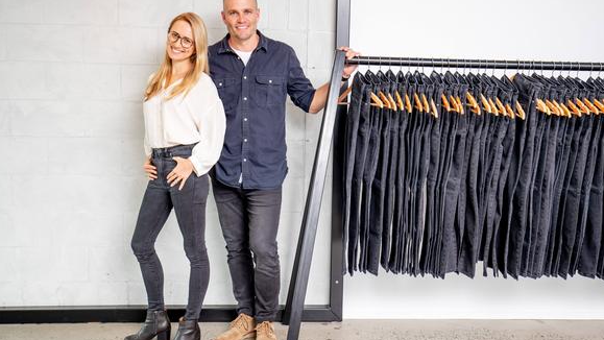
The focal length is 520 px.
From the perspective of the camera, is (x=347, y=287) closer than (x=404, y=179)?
No

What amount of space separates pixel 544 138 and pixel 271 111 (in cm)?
122

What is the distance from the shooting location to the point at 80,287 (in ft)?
9.27

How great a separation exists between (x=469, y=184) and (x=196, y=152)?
47.4 inches

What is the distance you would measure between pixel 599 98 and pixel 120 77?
7.46ft

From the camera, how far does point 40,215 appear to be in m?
2.77

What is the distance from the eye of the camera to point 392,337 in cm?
266

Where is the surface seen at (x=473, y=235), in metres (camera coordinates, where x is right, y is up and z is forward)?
(0.76, -0.29, 2.30)

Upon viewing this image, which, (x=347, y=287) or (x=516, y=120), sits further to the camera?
(x=347, y=287)

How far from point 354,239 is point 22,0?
2036 mm

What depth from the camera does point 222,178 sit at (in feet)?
7.87

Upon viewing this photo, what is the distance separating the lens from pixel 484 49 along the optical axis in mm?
2753

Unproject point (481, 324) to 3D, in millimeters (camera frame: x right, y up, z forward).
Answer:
(985, -851, 2827)

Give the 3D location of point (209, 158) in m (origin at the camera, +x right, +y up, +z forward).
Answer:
(-0.40, 0.05, 2.25)

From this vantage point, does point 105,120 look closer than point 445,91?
No

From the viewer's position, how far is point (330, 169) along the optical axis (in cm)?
275

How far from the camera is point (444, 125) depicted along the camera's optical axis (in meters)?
2.25

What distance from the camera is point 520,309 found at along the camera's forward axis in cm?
292

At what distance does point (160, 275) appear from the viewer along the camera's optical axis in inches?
96.9

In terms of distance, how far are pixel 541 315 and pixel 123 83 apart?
8.63 ft

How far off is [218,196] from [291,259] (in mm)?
607
